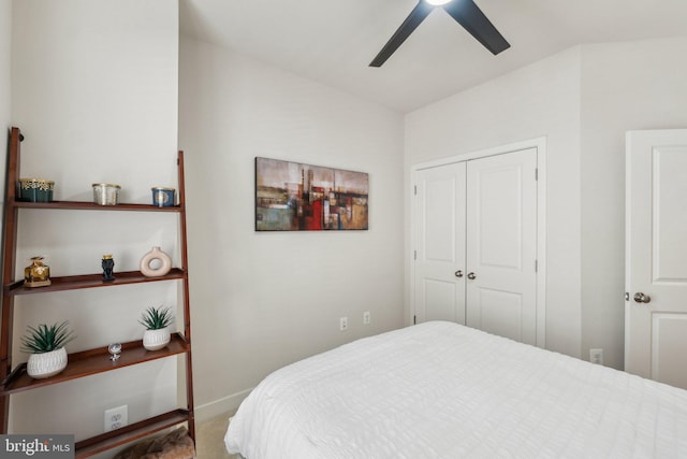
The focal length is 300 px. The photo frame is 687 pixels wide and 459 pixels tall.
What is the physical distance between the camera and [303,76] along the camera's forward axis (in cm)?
261

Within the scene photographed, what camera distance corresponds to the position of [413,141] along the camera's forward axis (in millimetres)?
3350

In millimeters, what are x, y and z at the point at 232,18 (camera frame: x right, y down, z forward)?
(-703, -1331, 1913)

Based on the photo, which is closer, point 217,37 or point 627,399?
point 627,399

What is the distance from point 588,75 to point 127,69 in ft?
9.66

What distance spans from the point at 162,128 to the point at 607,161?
2.92 metres

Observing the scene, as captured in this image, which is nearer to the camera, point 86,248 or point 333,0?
point 86,248

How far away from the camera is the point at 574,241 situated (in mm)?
2223

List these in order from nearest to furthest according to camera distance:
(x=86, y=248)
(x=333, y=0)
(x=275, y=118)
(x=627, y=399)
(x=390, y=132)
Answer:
(x=627, y=399), (x=86, y=248), (x=333, y=0), (x=275, y=118), (x=390, y=132)

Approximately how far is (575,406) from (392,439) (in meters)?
0.75

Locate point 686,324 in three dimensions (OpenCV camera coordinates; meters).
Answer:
(2.22, 0.61, 1.95)

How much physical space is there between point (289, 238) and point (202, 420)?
1.43m

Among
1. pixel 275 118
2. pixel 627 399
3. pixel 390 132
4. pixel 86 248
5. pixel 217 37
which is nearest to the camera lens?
pixel 627 399

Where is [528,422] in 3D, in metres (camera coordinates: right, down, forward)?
(0.66, 0.69, 1.08)

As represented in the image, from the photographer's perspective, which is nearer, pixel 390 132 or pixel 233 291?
pixel 233 291

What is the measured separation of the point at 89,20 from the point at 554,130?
2976 mm

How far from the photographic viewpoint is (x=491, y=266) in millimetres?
2713

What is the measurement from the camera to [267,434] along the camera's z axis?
3.71 feet

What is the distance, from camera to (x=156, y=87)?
5.26 ft

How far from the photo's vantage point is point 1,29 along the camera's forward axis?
1227mm

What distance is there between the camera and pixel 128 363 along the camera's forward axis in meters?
1.36

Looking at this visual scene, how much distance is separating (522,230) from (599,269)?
0.56 m

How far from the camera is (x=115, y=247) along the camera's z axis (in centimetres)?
152
